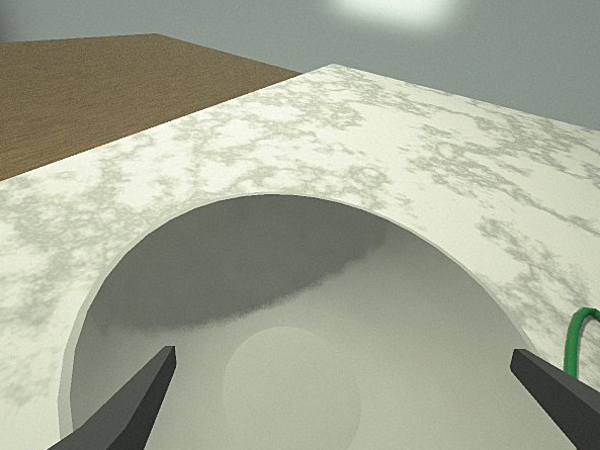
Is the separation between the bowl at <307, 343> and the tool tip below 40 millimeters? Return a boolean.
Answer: false
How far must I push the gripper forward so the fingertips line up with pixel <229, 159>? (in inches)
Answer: Looks like 11.3 inches.
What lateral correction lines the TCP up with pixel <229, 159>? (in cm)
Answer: Looks like 7.9 centimeters to the left.
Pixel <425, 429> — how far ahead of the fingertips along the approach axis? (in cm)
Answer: 3.1 centimeters or so.
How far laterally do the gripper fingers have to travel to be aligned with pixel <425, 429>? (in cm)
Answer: I'd say 4.7 centimeters to the right.
